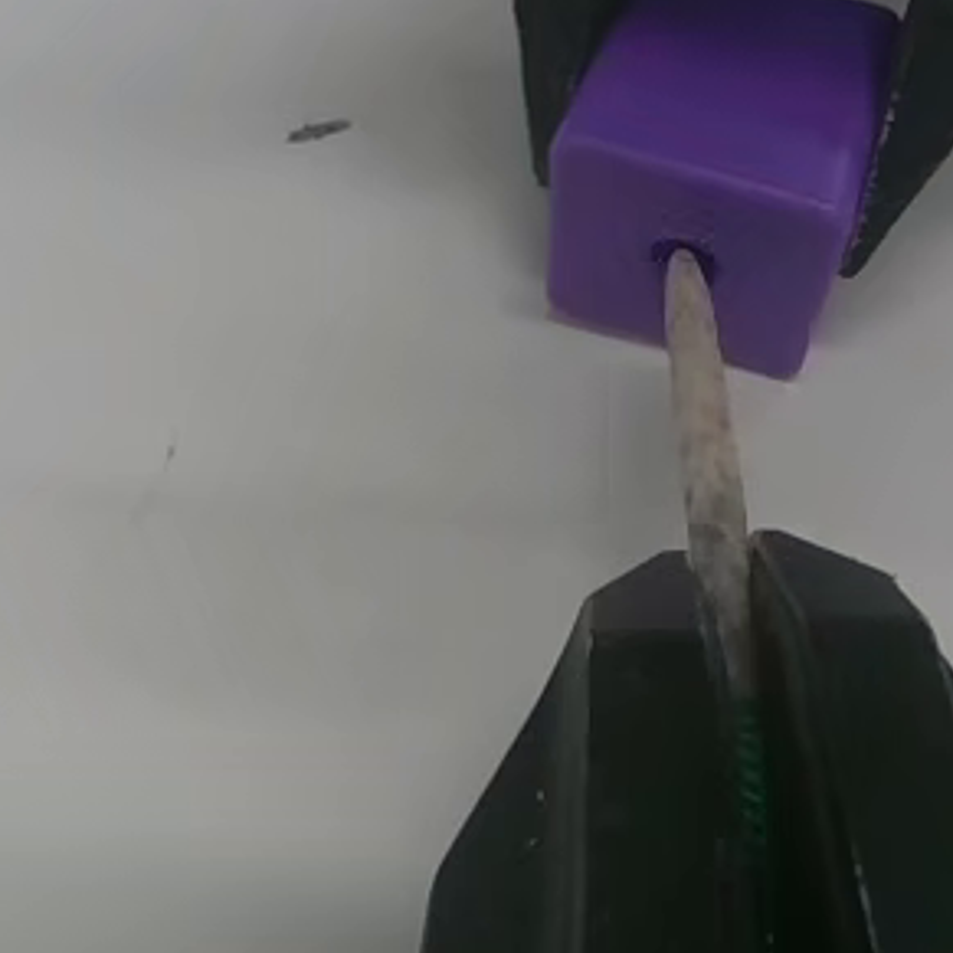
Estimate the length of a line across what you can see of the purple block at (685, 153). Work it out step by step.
True span ≈ 3.0 cm
Edge pixels: (562, 121), (863, 201)
Apparent span = √((863 - 562)² + (201 - 121)²) = 311 px
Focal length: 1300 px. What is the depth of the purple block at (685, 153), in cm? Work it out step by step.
Depth = focal length · true span / apparent span = 1300 · 3.0 / 311 = 12.5 cm
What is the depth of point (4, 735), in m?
0.120
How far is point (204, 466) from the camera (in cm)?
13.3
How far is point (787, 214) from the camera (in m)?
0.122
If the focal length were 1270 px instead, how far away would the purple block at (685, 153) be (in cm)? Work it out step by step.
Depth = focal length · true span / apparent span = 1270 · 3.0 / 311 = 12.3 cm
